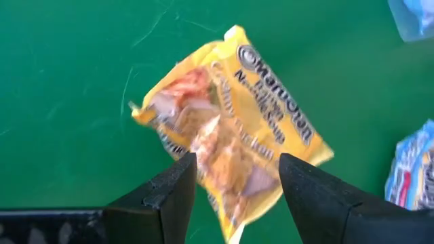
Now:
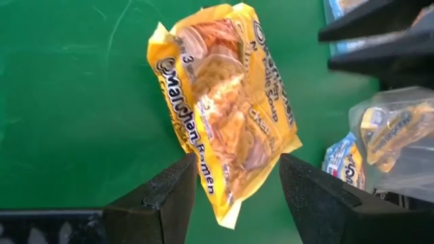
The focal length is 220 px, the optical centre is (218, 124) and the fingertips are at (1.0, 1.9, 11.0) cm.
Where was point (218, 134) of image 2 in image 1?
[210, 169]
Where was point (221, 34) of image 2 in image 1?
[188, 88]
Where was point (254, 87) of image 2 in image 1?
[246, 117]
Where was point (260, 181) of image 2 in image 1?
[268, 203]
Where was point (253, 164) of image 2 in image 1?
[255, 189]
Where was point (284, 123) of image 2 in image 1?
[295, 140]
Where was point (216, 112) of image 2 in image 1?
[204, 151]
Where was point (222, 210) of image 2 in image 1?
[227, 232]
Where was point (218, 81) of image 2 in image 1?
[201, 124]
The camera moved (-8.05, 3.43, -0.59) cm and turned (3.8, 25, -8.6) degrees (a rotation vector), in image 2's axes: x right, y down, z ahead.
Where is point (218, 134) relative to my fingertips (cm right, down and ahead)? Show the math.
Match in image 1: (210, 169)
Lens distortion: small
With the camera's turn undone = (210, 169) rotated by (-3.8, -25, 8.6) degrees = (95, 182)
Shift in x = 95 - 218 = -123 px
Pixels from centre = 95 - 218 = -123 px
Depth = (focal length * move right - pixels from centre * move ahead) / shift = (220 * (-8.05) - (-123) * (-0.59)) / (-123) = (-1771 - 72.57) / (-123) = -1843.57 / (-123) = 15.0 cm
Right of the camera = (x - centre x) * depth / focal length = (218 - 218) * 15.0 / 220 = 0.0 cm
Down from the camera = (y - centre y) * depth / focal length = (134 - 124) * 15.0 / 220 = 0.7 cm
From the fingertips = (right, down, depth) - fingertips = (0.0, 0.7, 15.0) - (1.0, 1.9, 11.0) = (-1.0, -1.2, 4.0) cm
Between the fingers? no
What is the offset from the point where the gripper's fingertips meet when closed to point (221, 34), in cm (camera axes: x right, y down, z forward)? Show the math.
Match in image 1: (188, 88)
Lens distortion: small
With the camera's turn undone = (188, 88) rotated by (-3.8, -25, 8.6) degrees = (84, 85)
Shift in x = 84 - 221 = -137 px
Pixels from centre = 84 - 218 = -134 px
Depth = (focal length * move right - pixels from centre * move ahead) / shift = (220 * (-8.05) - (-134) * (-0.59)) / (-137) = (-1771 - 79.06) / (-137) = -1850.06 / (-137) = 13.5 cm
Right of the camera = (x - centre x) * depth / focal length = (221 - 218) * 13.5 / 220 = 0.2 cm
Down from the camera = (y - centre y) * depth / focal length = (34 - 124) * 13.5 / 220 = -5.5 cm
From the fingertips = (right, down, depth) - fingertips = (0.2, -5.5, 13.5) - (1.0, 1.9, 11.0) = (-0.8, -7.4, 2.5) cm
Between the fingers? no
